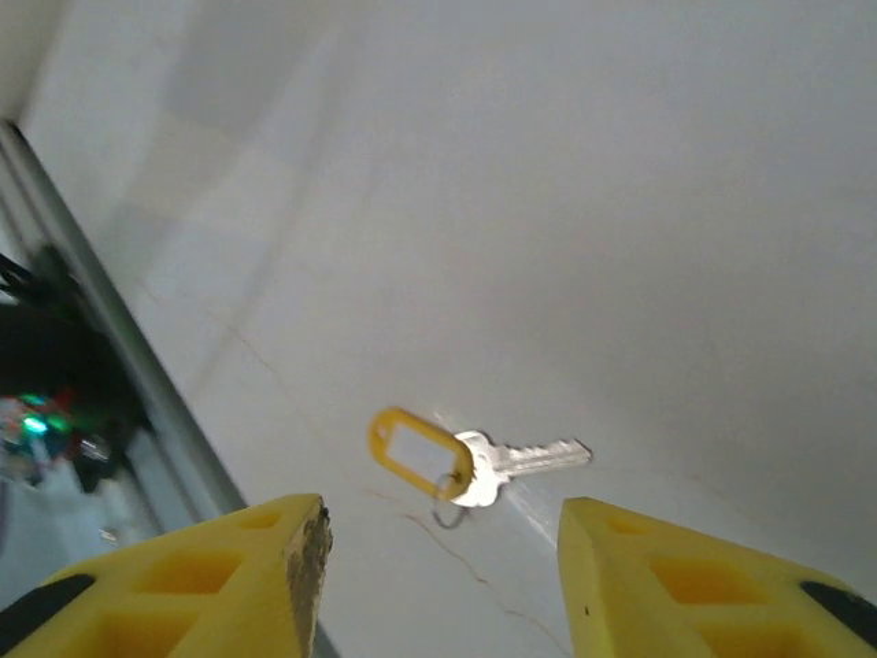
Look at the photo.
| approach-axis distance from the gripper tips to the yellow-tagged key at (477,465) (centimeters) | 7.4 |
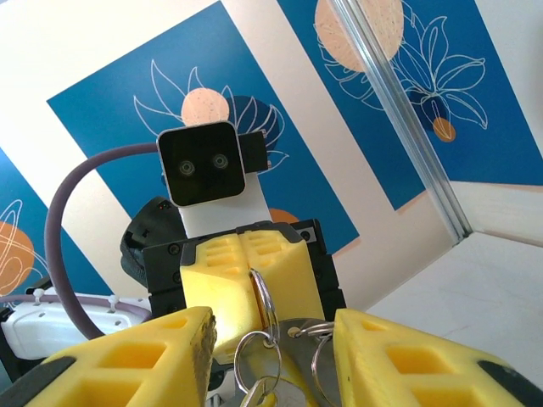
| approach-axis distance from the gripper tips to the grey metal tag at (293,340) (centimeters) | 0.8 |
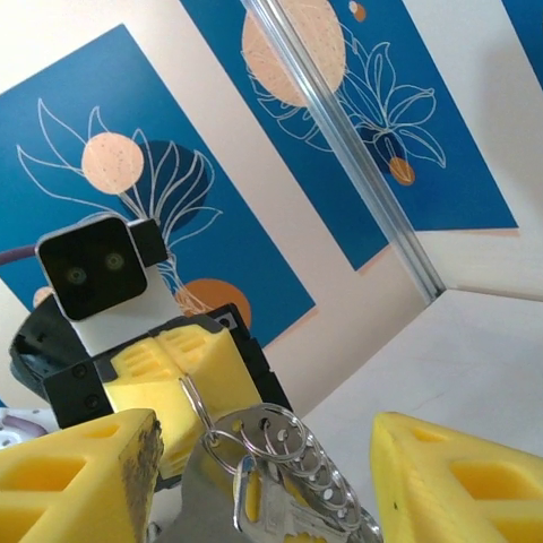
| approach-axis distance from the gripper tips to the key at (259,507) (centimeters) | 1.4 |
